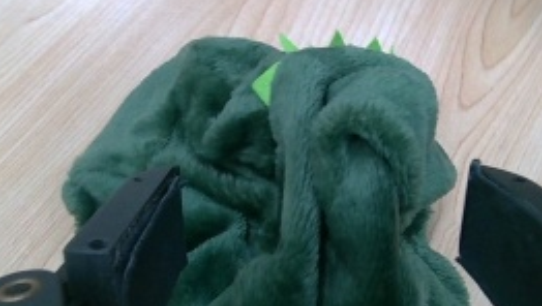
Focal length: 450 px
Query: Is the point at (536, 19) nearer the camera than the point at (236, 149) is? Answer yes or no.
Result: no
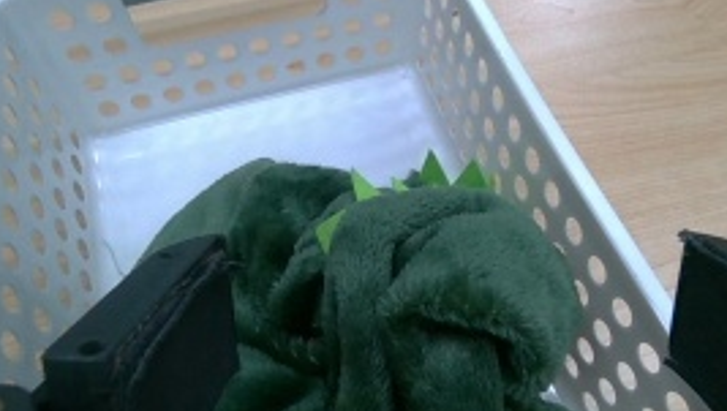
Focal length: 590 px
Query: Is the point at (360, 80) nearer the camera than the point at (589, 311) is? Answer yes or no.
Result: no
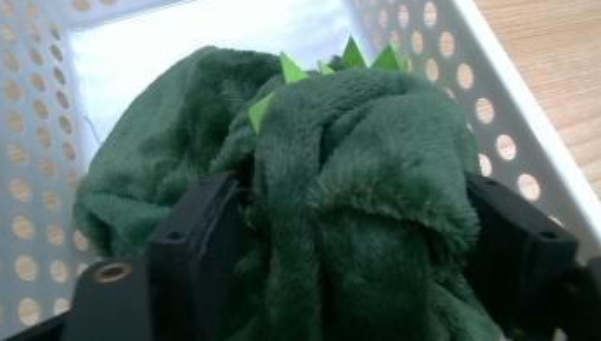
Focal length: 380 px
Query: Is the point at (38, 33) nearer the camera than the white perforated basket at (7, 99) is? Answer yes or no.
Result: no
